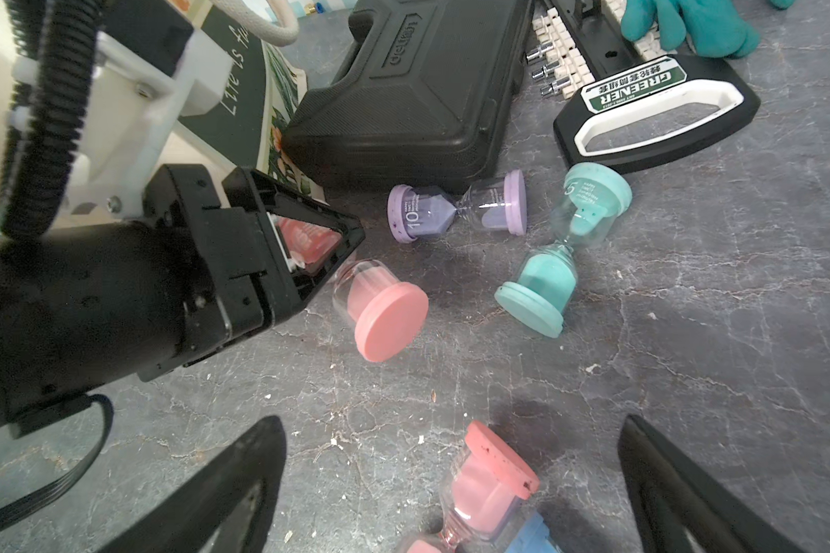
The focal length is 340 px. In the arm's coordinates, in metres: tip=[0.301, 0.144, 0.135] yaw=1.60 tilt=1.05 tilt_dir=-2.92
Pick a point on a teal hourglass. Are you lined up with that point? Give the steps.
Teal hourglass: pixel (560, 254)
Going straight down, the gripper lands at: (510, 458)
Error right in the image ≈ 0.038 m
Error up in the image ≈ 0.102 m
Image right, in the arm's axes = (cos(yaw), sin(yaw)) = (cos(1.60), sin(1.60)) = (-0.029, 1.000)
Image up, in the arm's axes = (-sin(yaw), cos(yaw)) = (-1.000, -0.029)
Move = error right * image right + error up * image up = 0.038 * (-0.029, 1.000) + 0.102 * (-1.000, -0.029) = (-0.103, 0.035) m
Target = tip + move = (0.301, 0.144) + (-0.103, 0.035) = (0.198, 0.179) m
Distance to move = sqrt((-0.103)^2 + 0.035^2) = 0.109 m
Lined up (within 0.02 m)? 0.109 >= 0.02, so no
